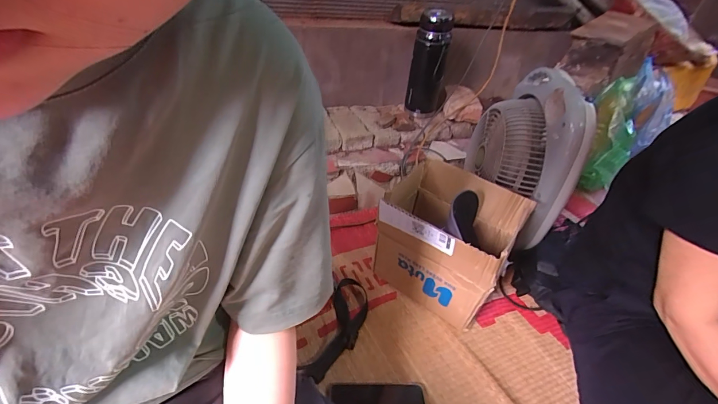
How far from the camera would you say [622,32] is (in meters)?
1.093

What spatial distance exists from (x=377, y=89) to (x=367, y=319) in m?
0.746

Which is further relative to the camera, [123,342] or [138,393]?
[138,393]

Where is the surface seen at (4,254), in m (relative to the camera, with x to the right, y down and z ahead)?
(-0.195, 0.029, 0.185)

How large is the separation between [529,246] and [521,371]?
0.270 m

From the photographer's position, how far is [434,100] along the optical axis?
107.2 cm

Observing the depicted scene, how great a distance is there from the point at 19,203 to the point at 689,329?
29.35 inches

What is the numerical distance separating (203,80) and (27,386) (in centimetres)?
23.5

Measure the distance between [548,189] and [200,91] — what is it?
66.9 cm

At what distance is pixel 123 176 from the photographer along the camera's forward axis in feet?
0.656

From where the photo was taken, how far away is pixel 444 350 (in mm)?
666

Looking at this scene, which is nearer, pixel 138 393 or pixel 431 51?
pixel 138 393

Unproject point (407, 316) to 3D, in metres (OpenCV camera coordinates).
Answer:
(0.097, 0.232, 0.704)

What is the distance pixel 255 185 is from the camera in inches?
10.17

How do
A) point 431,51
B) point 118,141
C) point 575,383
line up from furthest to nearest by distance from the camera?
point 431,51 > point 575,383 > point 118,141

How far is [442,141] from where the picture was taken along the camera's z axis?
1.042m

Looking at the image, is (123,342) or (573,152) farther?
(573,152)

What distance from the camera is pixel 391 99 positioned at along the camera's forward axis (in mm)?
1138

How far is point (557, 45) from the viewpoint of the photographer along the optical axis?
4.117 feet

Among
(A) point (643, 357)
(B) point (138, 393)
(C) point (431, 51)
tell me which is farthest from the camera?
(C) point (431, 51)

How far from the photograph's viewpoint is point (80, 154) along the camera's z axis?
178 mm

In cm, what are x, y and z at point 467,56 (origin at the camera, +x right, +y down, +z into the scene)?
(33.5, -45.0, 112.3)

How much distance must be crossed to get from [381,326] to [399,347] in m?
0.054
